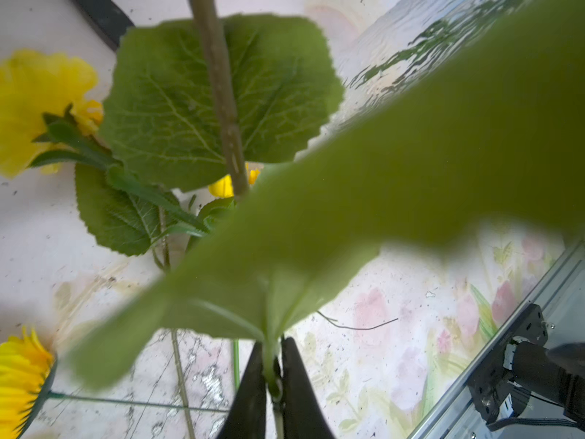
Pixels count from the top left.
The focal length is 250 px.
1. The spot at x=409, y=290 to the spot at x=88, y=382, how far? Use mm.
347 mm
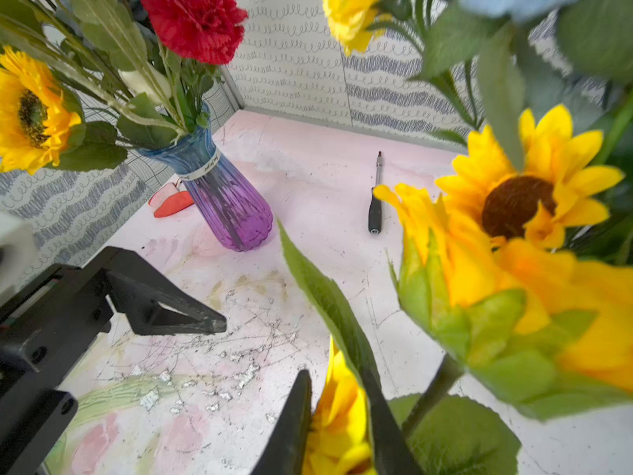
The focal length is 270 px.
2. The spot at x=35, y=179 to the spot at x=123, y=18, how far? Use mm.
495 mm
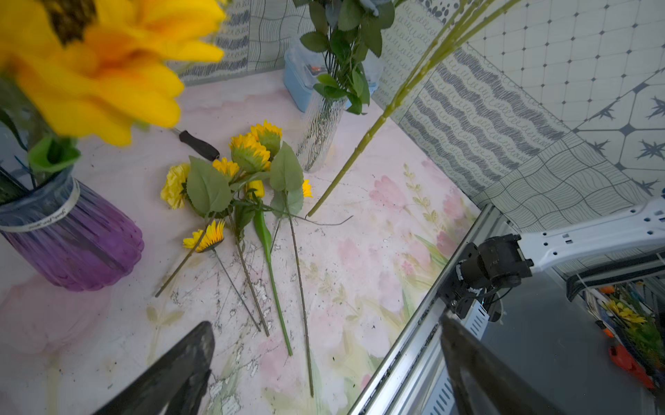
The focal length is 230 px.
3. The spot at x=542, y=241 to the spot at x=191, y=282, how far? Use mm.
606 mm
